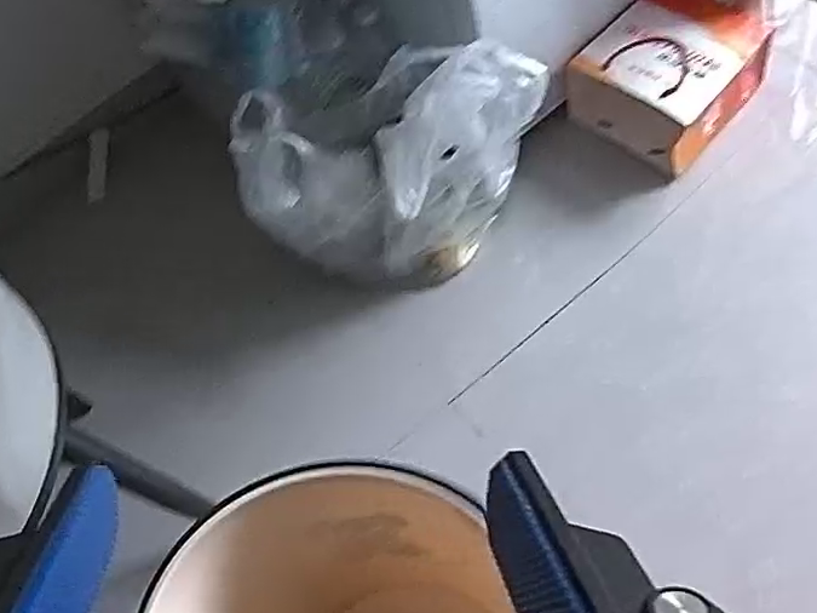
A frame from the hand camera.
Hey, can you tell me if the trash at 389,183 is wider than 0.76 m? No.
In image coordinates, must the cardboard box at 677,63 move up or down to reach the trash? Down.
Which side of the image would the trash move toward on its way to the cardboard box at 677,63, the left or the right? Right.
